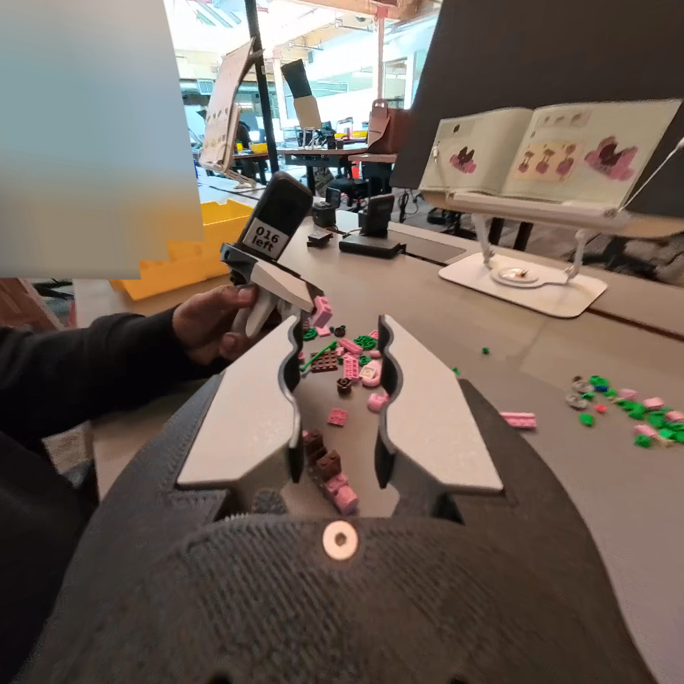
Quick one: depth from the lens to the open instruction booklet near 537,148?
Maybe 35.9 cm.
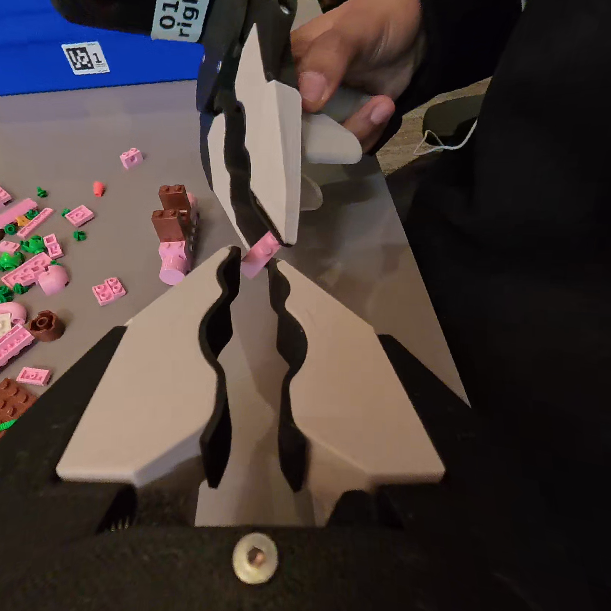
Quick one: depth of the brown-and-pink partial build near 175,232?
Maybe 22.9 cm.
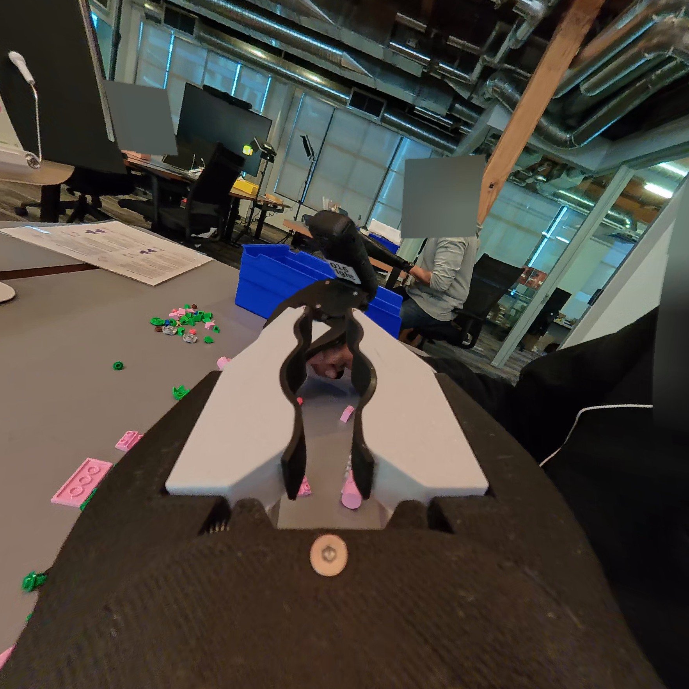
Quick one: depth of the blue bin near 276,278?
Maybe 50.1 cm.
